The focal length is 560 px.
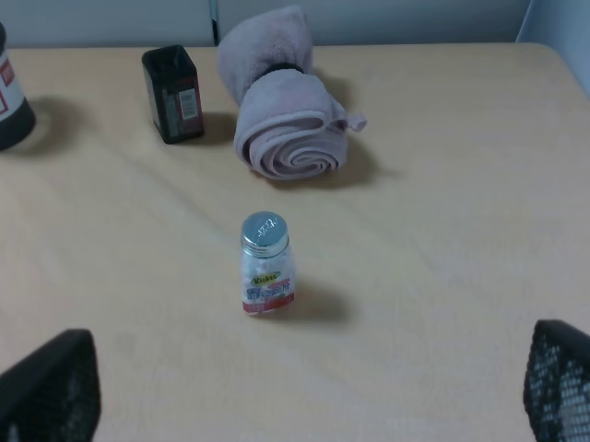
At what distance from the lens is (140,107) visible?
1.910 ft

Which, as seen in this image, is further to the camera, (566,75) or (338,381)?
(566,75)

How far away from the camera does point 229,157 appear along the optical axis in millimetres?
541

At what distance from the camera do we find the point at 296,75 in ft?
1.643

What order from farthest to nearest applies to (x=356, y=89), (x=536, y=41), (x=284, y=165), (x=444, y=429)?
(x=536, y=41), (x=356, y=89), (x=284, y=165), (x=444, y=429)

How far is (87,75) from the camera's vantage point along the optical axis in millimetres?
611

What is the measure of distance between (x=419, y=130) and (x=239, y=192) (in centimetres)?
20.3

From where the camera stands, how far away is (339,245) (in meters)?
0.478

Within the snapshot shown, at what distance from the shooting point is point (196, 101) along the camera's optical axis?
0.529 metres

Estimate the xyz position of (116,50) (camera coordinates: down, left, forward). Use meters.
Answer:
(-0.195, 0.205, 0.644)

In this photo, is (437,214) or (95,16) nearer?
(437,214)

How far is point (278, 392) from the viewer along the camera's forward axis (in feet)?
1.284

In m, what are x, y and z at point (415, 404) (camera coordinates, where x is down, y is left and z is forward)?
(0.127, -0.082, 0.391)

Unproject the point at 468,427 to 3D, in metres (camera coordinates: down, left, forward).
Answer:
(0.139, -0.116, 0.382)

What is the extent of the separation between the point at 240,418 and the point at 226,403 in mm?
14

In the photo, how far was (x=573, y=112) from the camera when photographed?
61.0cm

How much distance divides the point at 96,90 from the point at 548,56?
52.0 cm

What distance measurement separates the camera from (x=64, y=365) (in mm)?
93

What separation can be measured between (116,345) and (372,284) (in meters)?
0.201

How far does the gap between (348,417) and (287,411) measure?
4.1cm

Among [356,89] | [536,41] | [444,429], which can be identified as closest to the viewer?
[444,429]

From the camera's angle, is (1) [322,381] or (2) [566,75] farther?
(2) [566,75]

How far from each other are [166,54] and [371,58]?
0.836ft
